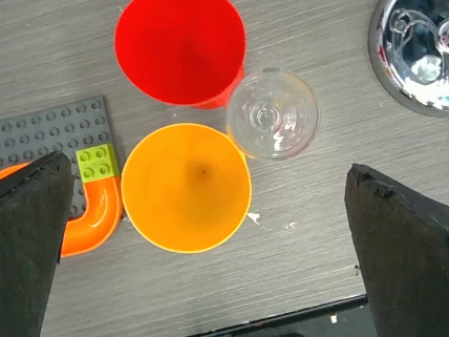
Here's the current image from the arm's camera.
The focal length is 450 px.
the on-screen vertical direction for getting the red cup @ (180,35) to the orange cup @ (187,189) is down
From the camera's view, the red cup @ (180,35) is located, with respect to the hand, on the left.
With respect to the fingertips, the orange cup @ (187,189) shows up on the left side of the frame.
